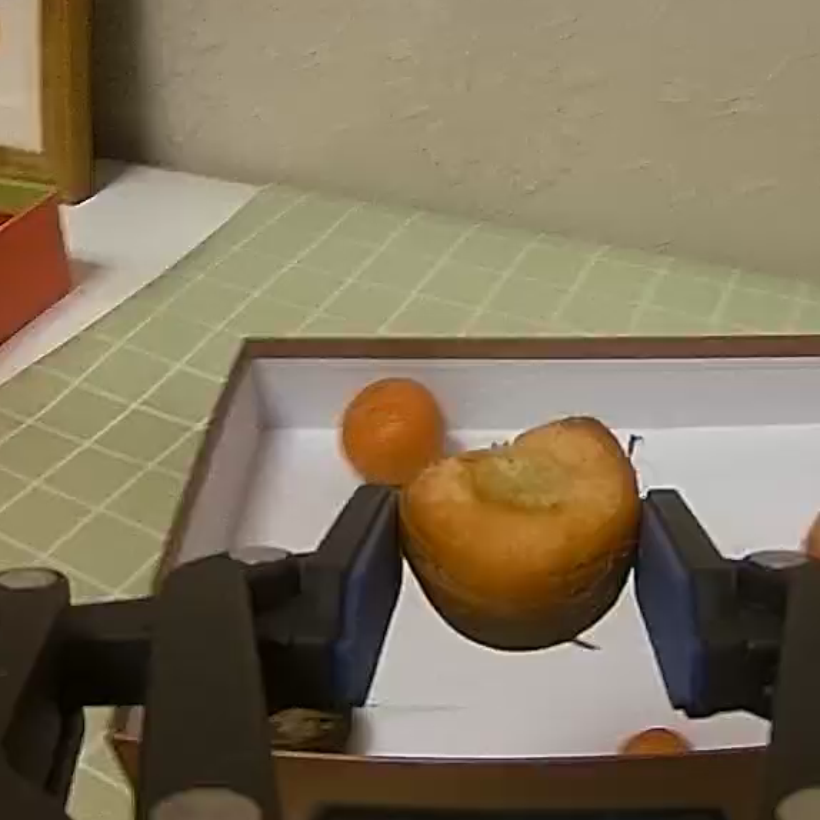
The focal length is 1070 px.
> does moving the large orange fruit @ (522, 519) to the white tray @ (620, 352) mean bringing it closer to the camera or farther from the camera? Format: JSON
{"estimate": "farther"}
> From what you can see, is the large orange fruit @ (522, 519) too wide to fit between fingers opened to 7 cm? Format: JSON
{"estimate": false}
